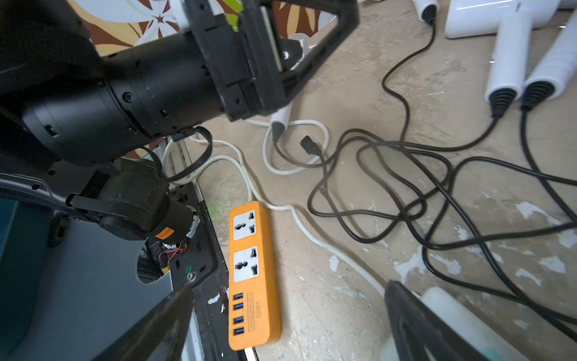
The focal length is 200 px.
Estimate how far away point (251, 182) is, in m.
0.34
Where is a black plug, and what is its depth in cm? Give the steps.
Position in the image: (309, 146)
Opposite edges: (303, 138), (318, 155)
Size in pixels = √((318 - 303)² + (155 - 138)²) = 23 px
Physical size ≈ 3.7 cm
Depth = focal length × physical size / size in pixels = 200 × 3.7 / 23 = 32.2 cm
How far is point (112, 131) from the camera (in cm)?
12.7
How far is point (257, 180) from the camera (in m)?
0.35
